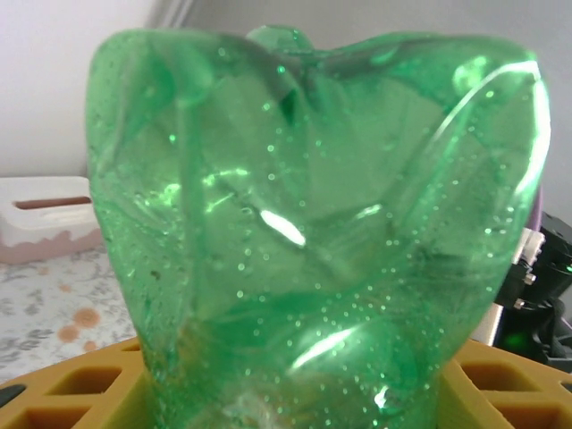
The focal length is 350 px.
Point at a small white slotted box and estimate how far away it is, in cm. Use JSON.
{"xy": [48, 221], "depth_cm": 57.3}
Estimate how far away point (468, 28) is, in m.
0.544
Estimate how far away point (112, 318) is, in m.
0.602
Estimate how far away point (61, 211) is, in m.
0.604
